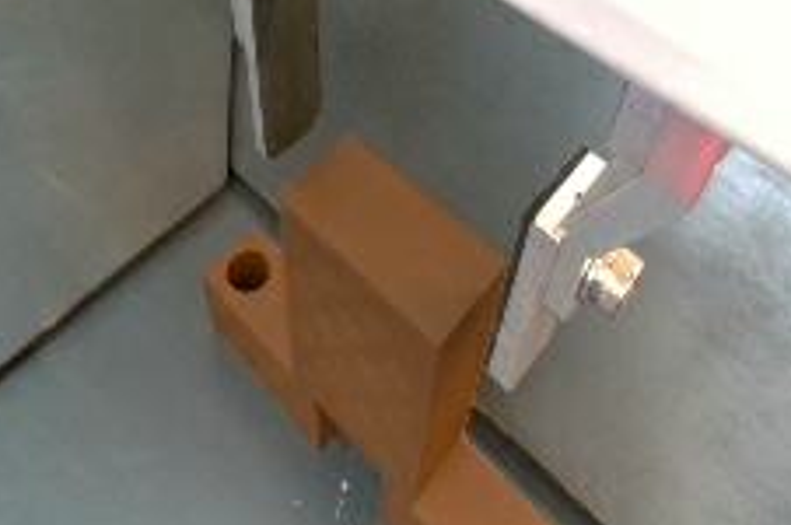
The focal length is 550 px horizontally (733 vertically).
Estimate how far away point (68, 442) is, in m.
0.232
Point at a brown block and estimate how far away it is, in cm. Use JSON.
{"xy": [393, 299], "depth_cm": 14.2}
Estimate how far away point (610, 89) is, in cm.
21.0
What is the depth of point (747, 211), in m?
0.194
